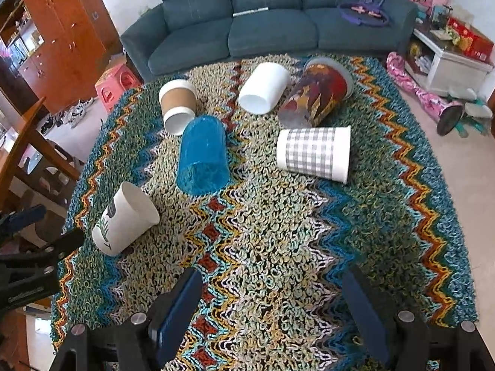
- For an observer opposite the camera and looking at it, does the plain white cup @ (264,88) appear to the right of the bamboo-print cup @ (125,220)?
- No.
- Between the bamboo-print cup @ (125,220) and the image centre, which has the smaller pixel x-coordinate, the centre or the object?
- The object.
